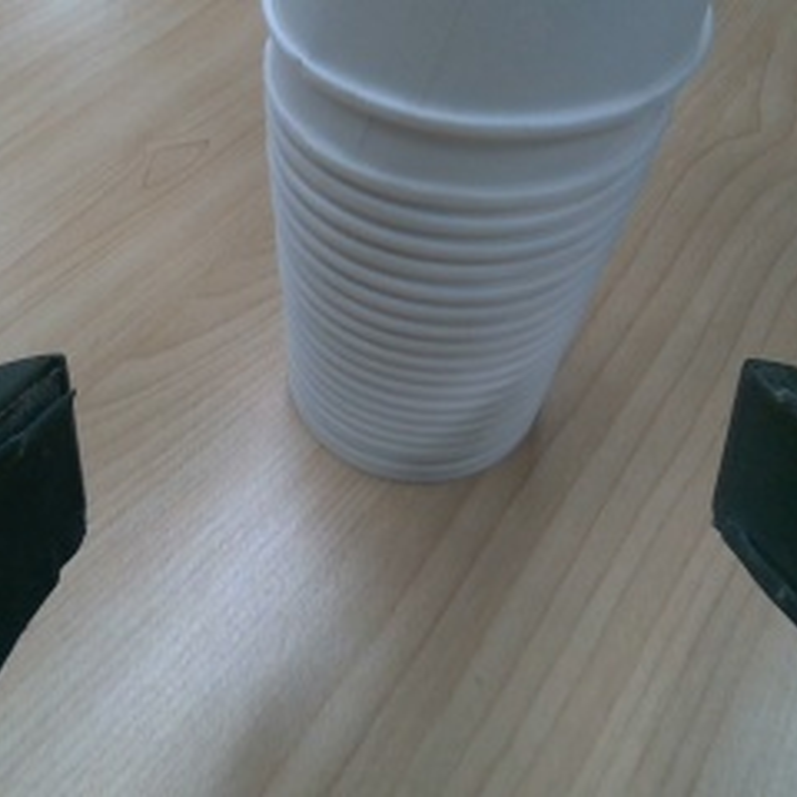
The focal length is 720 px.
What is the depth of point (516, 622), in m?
0.172
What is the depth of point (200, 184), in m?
0.251
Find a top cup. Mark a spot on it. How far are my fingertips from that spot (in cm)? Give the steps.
Where the fingertips would meet: pixel (416, 446), depth ≈ 11.4 cm
Top cup: pixel (493, 68), depth ≈ 9.4 cm
Ahead = object depth - fingertip depth = 9.4 - 11.4 = -2.0 cm
Right of the fingertips ≈ 0.8 cm
Down from the fingertips ≈ -5.1 cm
Straight-line distance = √(ahead² + right² + down²) = √((-2.0)² + 0.8² + (-5.1)²) = 5.5 cm
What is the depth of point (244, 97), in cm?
27.7
